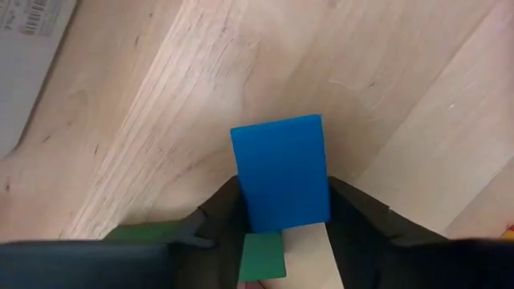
Prompt: Express, in the camera's frame, the shift needed to bring the green block located at [263, 264] to the location of the blue block located at [279, 147]: left/right, up/down, forward/back. (Unit: centimeters)
Response: Right: 0.5 cm, up: 4.5 cm and back: 1.9 cm

Prompt: Is the width of the blue block located at [279, 147] smaller than 3.7 cm? Reply YES or NO.
Response: YES

